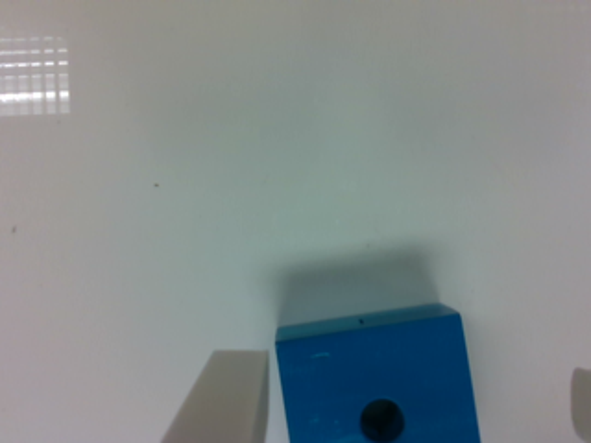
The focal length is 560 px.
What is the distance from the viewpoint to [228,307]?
23.6 centimetres

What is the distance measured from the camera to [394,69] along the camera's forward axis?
0.237 meters

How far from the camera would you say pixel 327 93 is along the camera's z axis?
9.31 inches

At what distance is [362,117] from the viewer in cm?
23.7

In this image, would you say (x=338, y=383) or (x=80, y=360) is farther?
(x=80, y=360)

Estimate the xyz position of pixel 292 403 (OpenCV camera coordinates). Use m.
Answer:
(-0.001, 0.067, 0.208)

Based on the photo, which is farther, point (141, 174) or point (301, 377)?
point (141, 174)

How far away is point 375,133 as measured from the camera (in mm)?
237

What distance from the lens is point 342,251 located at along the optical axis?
237mm

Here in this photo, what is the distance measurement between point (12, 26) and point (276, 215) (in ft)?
0.435

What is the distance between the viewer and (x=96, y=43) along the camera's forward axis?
0.234m

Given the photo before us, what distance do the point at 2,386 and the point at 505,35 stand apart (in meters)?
0.253

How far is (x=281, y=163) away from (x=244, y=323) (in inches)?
2.71

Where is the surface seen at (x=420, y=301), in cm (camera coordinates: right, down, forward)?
(5.2, 3.4, 23.8)

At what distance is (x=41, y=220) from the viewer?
23.4 centimetres

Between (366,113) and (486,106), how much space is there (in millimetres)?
50

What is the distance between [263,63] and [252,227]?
0.068 m

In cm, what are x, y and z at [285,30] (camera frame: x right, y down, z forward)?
(-0.5, -7.9, 23.6)

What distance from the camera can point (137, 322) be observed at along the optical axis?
0.772ft

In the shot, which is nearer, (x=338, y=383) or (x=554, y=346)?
(x=338, y=383)

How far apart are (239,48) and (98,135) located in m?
0.068
